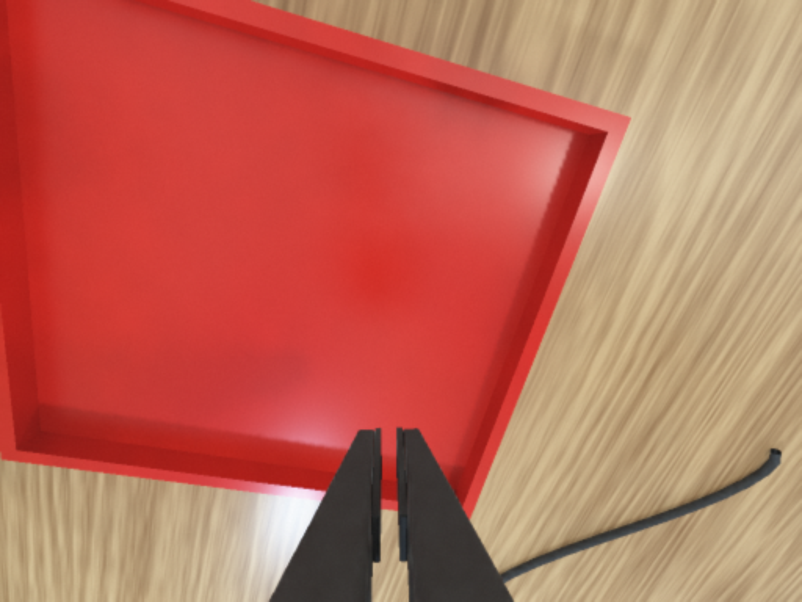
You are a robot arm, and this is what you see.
Query: The tray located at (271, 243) closer than 7 centimetres to the fingertips?
Result: no
Query: Pixel (793, 65) closer than 10 centimetres to the fingertips?
Result: no
Query: Pixel (379, 155) closer than 6.1 centimetres to the fingertips?
Result: no
Query: Pixel (680, 378) closer than 10 centimetres to the fingertips?
Result: no
